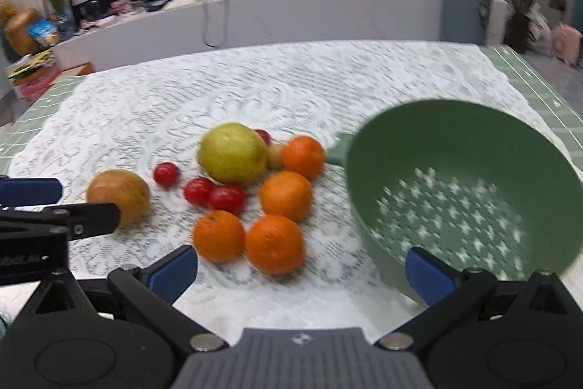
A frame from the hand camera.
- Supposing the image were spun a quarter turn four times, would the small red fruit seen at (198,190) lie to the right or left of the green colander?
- left
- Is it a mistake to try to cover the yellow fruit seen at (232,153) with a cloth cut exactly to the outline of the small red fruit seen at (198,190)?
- yes
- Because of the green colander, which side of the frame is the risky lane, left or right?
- right
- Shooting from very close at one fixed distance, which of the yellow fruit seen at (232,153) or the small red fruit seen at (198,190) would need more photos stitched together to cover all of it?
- the yellow fruit
